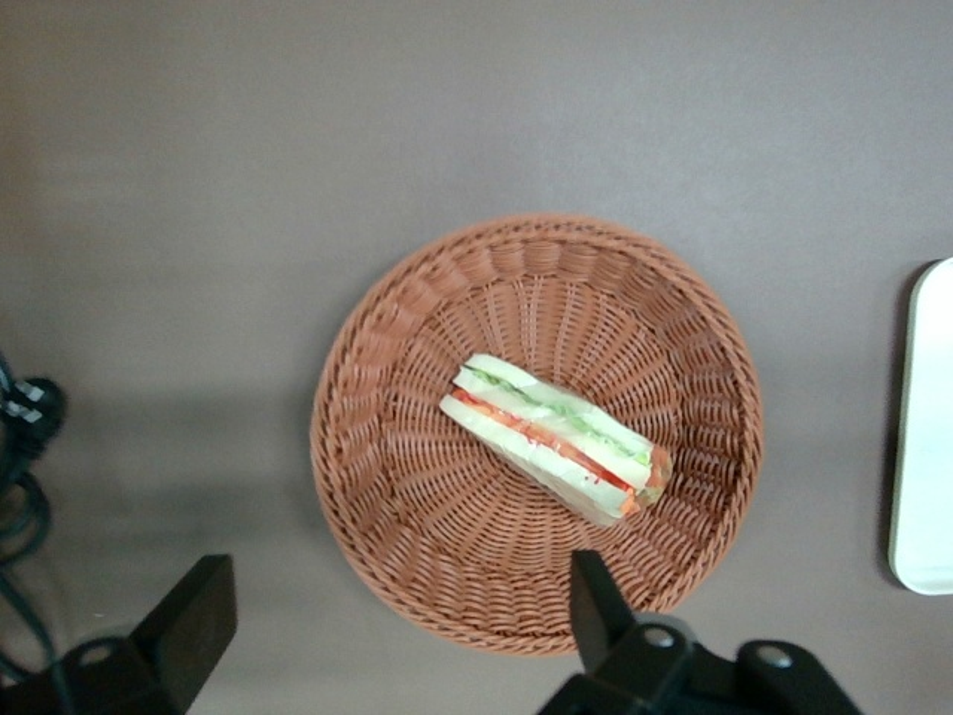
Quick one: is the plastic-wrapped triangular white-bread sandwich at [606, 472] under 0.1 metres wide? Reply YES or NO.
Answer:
YES
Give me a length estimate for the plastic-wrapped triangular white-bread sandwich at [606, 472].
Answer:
0.160 metres
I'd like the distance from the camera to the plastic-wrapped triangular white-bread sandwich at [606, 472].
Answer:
0.312 metres
